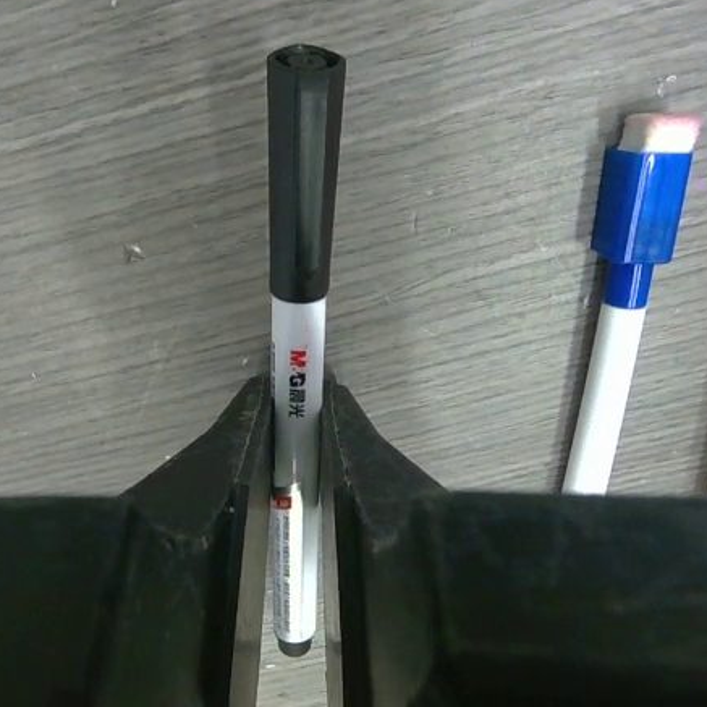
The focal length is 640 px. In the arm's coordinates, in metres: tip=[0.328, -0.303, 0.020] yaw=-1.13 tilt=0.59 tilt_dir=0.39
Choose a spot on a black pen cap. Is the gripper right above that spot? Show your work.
Black pen cap: at (306, 75)
Going straight down, the gripper lands at: (291, 393)
Gap right in the picture ≈ 0.002 m
Gap up in the picture ≈ 0.067 m
Picture right, in the arm's axes = (cos(yaw), sin(yaw)) = (cos(-1.13), sin(-1.13)) = (0.427, -0.904)
Picture up, in the arm's axes = (-sin(yaw), cos(yaw)) = (0.904, 0.427)
Move = gap right · picture right + gap up · picture up = 0.002 · (0.427, -0.904) + 0.067 · (0.904, 0.427) = (0.061, 0.027) m
Goal = tip + move = (0.328, -0.303) + (0.061, 0.027) = (0.389, -0.276) m
Distance to move = √(0.061² + 0.027²) = 0.067 m
Lined up (within 0.02 m)? 0.067 ≥ 0.02, so no
